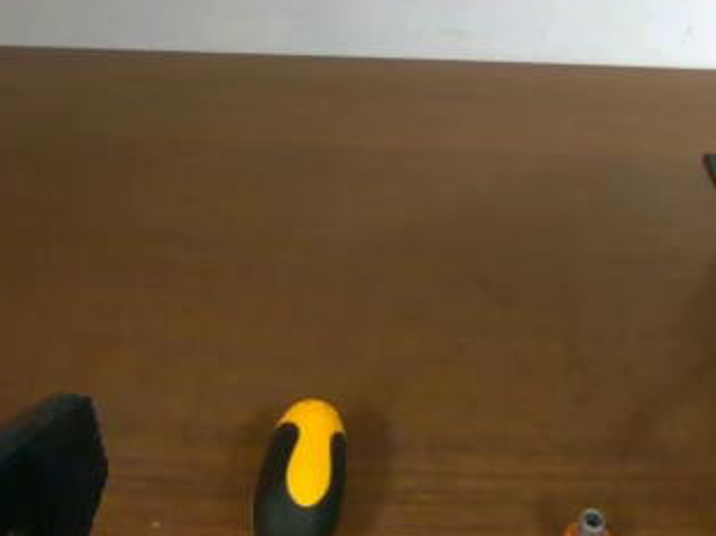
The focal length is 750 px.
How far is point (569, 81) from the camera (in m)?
0.597
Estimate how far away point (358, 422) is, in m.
0.306
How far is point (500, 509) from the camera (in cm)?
27.3
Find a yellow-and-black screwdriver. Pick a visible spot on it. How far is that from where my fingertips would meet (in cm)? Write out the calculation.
Where the fingertips would meet: pixel (453, 429), depth ≈ 9.5 cm
Yellow-and-black screwdriver: pixel (302, 475), depth ≈ 24.8 cm
Forward = object depth - fingertip depth = 24.8 - 9.5 = 15.3 cm
Right of the fingertips ≈ -5.2 cm
Down from the fingertips ≈ 7.0 cm
Distance = sqrt(forward^2 + right^2 + down^2) = sqrt(15.3^2 + (-5.2)^2 + 7.0^2) = 17.6 cm
